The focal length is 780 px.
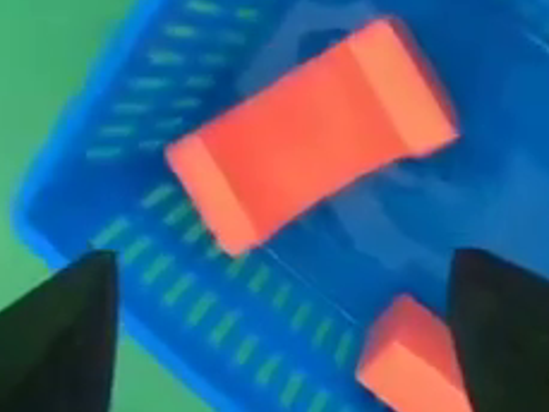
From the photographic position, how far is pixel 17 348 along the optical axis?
7.3cm

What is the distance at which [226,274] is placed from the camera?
0.203 metres

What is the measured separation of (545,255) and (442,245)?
0.025 meters

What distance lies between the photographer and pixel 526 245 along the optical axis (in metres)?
0.201

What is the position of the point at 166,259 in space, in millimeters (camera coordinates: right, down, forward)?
(-27, 13, 192)

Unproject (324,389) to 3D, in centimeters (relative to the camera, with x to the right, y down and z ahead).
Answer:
(1.2, 4.4, 19.5)

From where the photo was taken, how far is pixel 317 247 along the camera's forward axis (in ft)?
0.707

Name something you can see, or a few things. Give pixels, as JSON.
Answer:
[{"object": "blue tray", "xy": [226, 94]}]

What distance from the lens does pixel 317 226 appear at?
0.703 feet

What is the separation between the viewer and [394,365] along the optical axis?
189 mm

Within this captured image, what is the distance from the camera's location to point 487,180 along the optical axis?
200mm

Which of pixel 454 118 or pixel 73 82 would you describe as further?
pixel 73 82

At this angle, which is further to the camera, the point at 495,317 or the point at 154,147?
the point at 154,147

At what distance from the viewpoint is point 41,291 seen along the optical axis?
0.089 m

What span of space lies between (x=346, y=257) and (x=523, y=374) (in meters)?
0.125

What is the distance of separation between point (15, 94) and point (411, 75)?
125 mm

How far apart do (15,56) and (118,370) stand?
0.103 m
